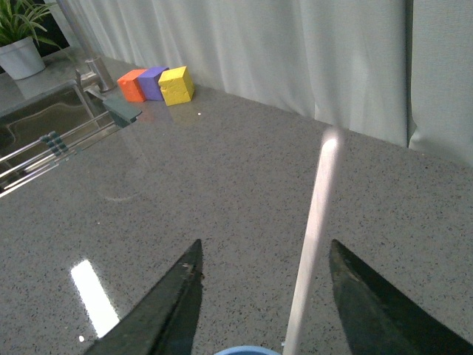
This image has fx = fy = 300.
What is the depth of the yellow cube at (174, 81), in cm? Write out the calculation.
Physical span ~ 8.3 cm
Edges: (171, 69), (181, 102)
Apparent span = sqrt((181 - 171)**2 + (102 - 69)**2) = 34 px
Distance from the camera = focal length * physical span / apparent span = 300 * 8.3 / 34 = 73.2 cm
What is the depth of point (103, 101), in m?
0.840
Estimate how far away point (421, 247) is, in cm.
29.1
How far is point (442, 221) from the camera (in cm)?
30.8
